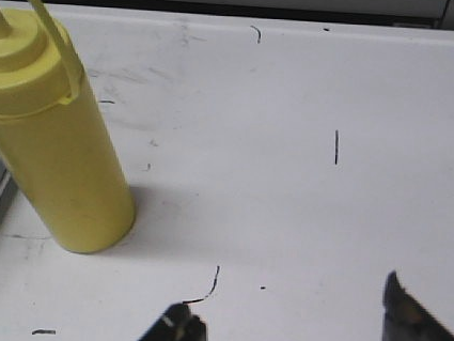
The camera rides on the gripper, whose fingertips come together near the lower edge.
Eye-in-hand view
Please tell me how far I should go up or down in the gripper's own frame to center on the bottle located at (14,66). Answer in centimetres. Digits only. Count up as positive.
3.9
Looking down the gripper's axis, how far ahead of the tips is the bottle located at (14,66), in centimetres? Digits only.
16.2
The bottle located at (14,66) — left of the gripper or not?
Yes
